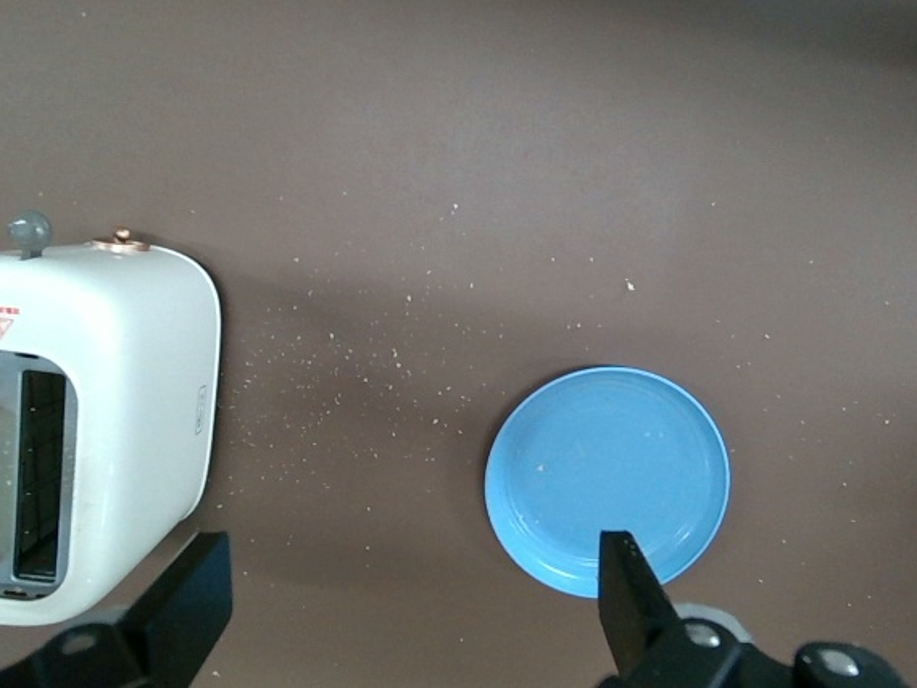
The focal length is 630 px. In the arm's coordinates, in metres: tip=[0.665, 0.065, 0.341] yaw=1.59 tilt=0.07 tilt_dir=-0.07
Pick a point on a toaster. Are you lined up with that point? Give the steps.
Toaster: pixel (113, 382)
Going straight down, the gripper lands at: (447, 315)
Error right in the image ≈ -0.187 m
Error up in the image ≈ -0.007 m
Image right, in the arm's axes = (cos(yaw), sin(yaw)) = (cos(1.59), sin(1.59)) = (-0.019, 1.000)
Image up, in the arm's axes = (-sin(yaw), cos(yaw)) = (-1.000, -0.019)
Move = error right * image right + error up * image up = -0.187 * (-0.019, 1.000) + (-0.007) * (-1.000, -0.019) = (0.011, -0.187) m
New position = tip + move = (0.665, 0.065) + (0.011, -0.187) = (0.676, -0.122) m
Distance to move = sqrt(0.011^2 + (-0.187)^2) = 0.187 m
Lined up (within 0.02 m)? 0.187 >= 0.02, so no
